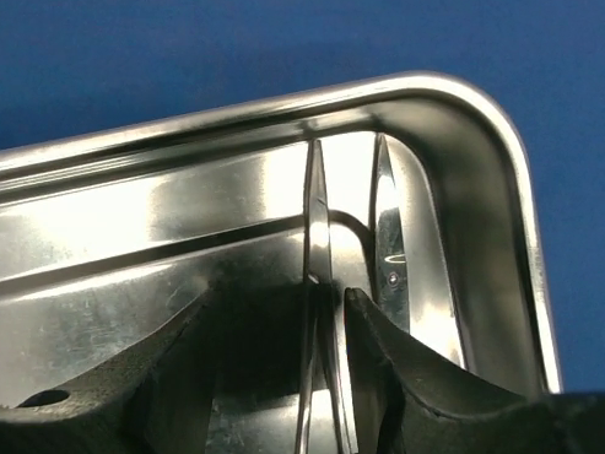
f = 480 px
What distance is the spot at (502,247) from the camera at in meters?
Answer: Approximately 0.140 metres.
Given the spot at (194,265) and the spot at (528,188), return the one closer to the camera.
Answer: The spot at (528,188) is nearer.
From the camera's point of view, how much farther is the spot at (140,66) than the spot at (365,380) in meters?
Answer: 0.048 metres behind.
Checking: how far is the spot at (173,25) from my camera right now in meters?
Answer: Estimated at 0.146 metres.
What's the z-distance of the spot at (329,382) from the camera in meters?
Answer: Depth: 0.163 metres.
